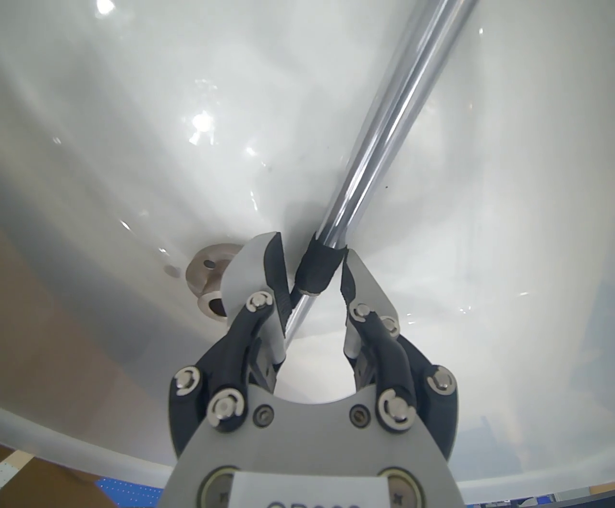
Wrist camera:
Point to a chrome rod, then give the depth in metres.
(385, 126), 0.088m
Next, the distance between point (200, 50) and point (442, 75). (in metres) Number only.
0.088
